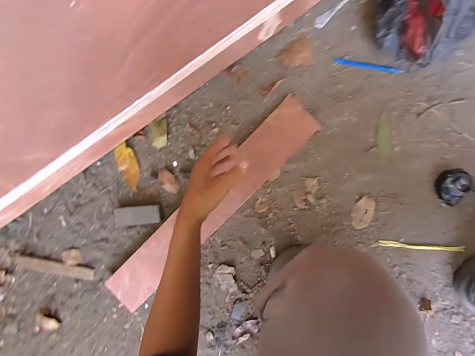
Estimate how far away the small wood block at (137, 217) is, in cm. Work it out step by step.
Endpoints: (114, 217), (160, 213)
Physical size: about 10.7 cm
Apparent size = sqrt((160 - 114)^2 + (217 - 213)^2) = 46 px
Focal length: about 270 px
Distance from the camera = focal length * physical size / apparent size = 270 * 10.7 / 46 = 62.8 cm
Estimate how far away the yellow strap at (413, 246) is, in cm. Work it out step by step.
Endpoints: (375, 242), (466, 250)
Physical size: about 19.9 cm
Apparent size = sqrt((466 - 375)^2 + (250 - 242)^2) = 91 px
Distance from the camera = focal length * physical size / apparent size = 270 * 19.9 / 91 = 59.0 cm
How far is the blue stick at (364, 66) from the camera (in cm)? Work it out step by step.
Endpoints: (334, 60), (403, 71)
Physical size: about 14.9 cm
Apparent size = sqrt((403 - 334)^2 + (71 - 60)^2) = 70 px
Distance from the camera = focal length * physical size / apparent size = 270 * 14.9 / 70 = 57.5 cm
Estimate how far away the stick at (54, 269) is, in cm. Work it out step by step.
Endpoints: (14, 260), (94, 275)
Physical size: about 19.7 cm
Apparent size = sqrt((94 - 14)^2 + (275 - 260)^2) = 81 px
Distance from the camera = focal length * physical size / apparent size = 270 * 19.7 / 81 = 65.7 cm
